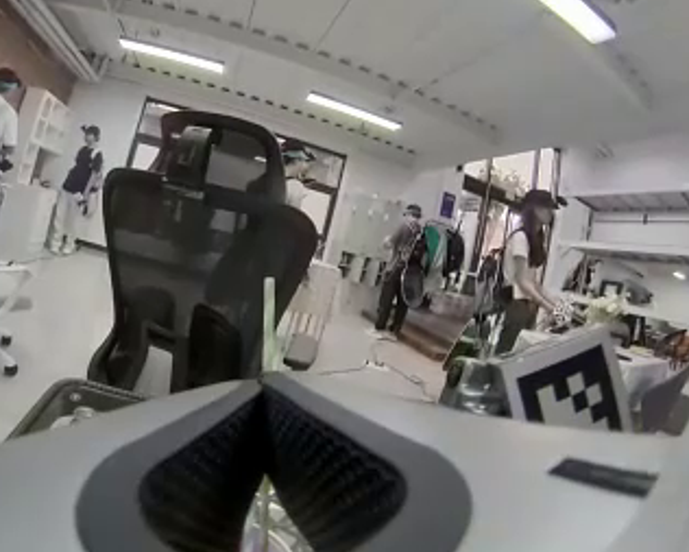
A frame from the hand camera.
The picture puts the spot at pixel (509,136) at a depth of 397 centimetres.
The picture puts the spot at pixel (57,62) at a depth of 250 centimetres.
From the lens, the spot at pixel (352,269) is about 430 centimetres away.
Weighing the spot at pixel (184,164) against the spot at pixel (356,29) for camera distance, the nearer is the spot at pixel (184,164).
